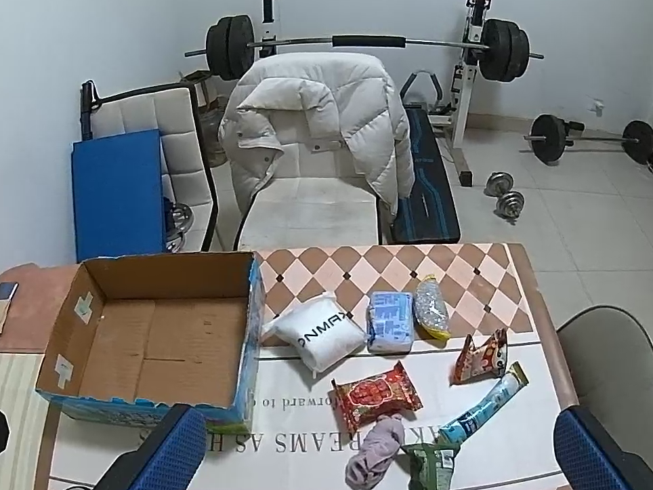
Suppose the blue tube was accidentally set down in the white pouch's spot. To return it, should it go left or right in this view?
right
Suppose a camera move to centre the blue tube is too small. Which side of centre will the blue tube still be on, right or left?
right
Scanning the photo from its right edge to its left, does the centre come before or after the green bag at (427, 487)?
after
